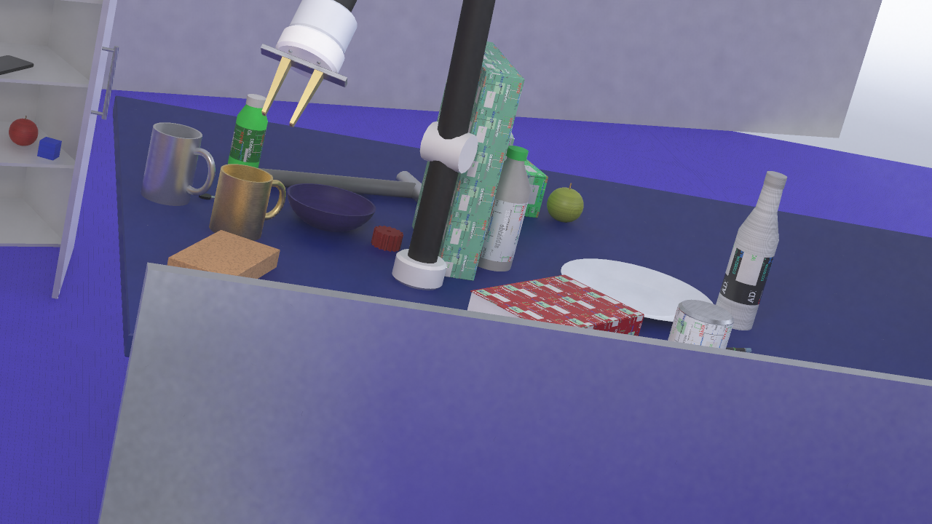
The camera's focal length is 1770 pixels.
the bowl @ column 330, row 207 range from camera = 2.62 meters
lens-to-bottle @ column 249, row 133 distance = 2.71 meters
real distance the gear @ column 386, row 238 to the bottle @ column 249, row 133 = 0.33 meters
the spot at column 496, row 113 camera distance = 2.42 meters
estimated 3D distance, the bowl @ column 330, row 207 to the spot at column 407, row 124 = 3.65 meters
